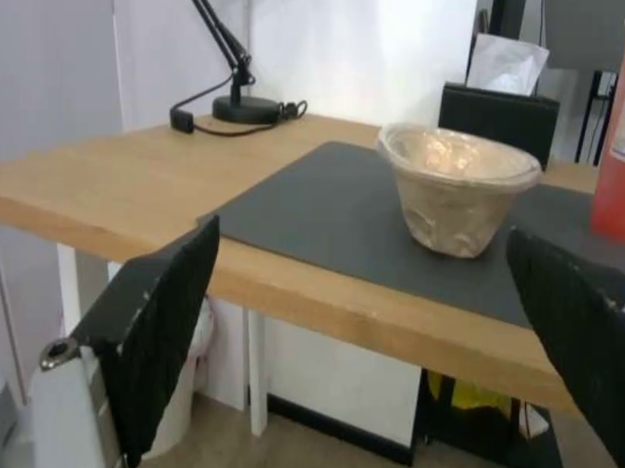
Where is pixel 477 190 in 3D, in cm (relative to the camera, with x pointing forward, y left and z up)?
(26.7, -12.1, 2.4)

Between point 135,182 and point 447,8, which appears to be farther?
point 447,8

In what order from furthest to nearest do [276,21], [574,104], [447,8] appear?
[574,104] > [276,21] > [447,8]

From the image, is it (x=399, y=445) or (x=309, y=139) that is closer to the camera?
(x=309, y=139)

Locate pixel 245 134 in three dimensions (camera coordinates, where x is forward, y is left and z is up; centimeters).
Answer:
(68.2, 11.9, 13.4)

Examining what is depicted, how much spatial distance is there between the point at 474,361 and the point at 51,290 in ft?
3.462

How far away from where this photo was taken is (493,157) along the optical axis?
39.7 cm

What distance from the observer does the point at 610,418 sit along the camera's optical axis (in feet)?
0.265

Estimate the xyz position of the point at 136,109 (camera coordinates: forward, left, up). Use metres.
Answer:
(1.102, 0.504, 0.268)

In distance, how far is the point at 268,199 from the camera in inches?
16.68

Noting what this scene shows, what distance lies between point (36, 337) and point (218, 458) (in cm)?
52.9

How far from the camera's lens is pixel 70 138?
0.961m

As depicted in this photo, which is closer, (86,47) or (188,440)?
(86,47)

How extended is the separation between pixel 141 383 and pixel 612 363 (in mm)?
106

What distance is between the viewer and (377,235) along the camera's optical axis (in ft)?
1.203

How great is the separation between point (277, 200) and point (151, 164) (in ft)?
0.646

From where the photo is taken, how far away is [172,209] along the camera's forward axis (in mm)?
393

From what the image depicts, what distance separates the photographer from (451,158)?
16.75 inches

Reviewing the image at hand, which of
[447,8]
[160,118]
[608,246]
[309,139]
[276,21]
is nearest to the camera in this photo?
[608,246]

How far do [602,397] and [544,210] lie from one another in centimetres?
44.7

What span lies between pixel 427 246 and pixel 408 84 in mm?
590

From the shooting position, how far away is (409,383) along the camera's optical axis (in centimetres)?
104.9

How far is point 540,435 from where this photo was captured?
112.3 centimetres
